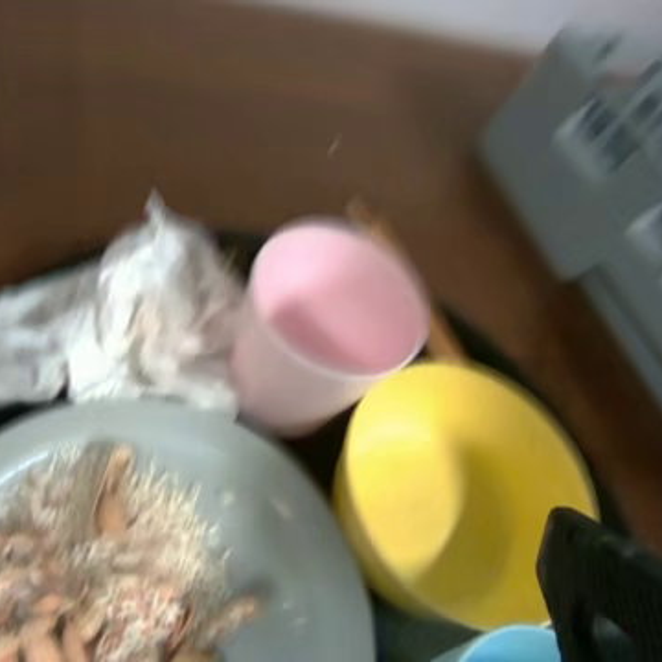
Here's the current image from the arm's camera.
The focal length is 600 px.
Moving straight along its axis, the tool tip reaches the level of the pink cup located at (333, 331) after 202 millimeters.
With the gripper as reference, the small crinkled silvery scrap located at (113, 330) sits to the left.
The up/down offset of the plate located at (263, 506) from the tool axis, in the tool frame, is 118 millimeters down.
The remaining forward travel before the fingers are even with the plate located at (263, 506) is 138 millimeters.
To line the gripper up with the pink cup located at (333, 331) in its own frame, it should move 40 millimeters to the right and 61 millimeters down.
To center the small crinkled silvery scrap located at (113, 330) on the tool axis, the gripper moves 62 millimeters to the left and 42 millimeters down.
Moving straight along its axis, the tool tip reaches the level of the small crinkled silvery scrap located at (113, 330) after 165 millimeters.
